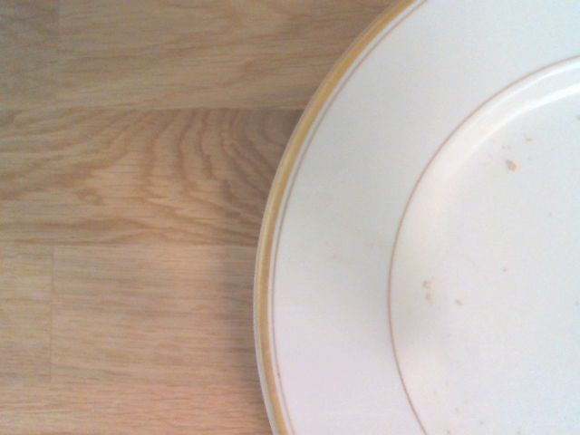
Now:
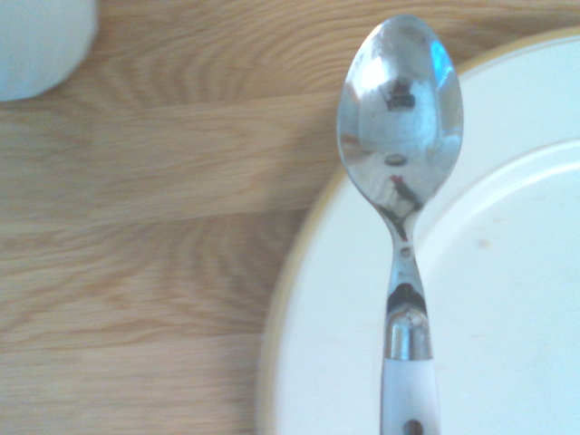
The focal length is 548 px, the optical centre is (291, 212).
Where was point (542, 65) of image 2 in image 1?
out of view
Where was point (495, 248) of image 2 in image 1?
[520, 171]
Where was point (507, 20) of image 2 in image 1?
out of view
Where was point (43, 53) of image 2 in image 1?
out of view
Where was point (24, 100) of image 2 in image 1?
out of view
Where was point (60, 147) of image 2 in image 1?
[25, 13]
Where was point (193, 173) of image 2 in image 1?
[175, 56]
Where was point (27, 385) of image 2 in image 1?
out of view
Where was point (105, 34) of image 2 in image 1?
out of view
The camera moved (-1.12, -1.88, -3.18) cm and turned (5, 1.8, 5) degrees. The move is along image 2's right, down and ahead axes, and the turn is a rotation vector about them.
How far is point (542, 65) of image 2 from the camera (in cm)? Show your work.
In image 1: out of view, so can't triangulate
Depth ≈ 22.0 cm
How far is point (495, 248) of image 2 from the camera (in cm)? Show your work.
In image 1: (520, 171)
Lens distortion: small
Without the rotation = (520, 171) rotated by (-5, -1.8, -5) degrees = (497, 200)
Shift in y = 200 − 248 = -48 px
Pixels from centre = 200 − 212 = -12 px
Depth = (focal length × move down − pixels from centre × move ahead) / shift = (548 × (-1.88) − (-12) × (-3.18)) / (-48) = (-1030.24 − 38.16) / (-48) = -1068.4 / (-48) = 22.3 cm
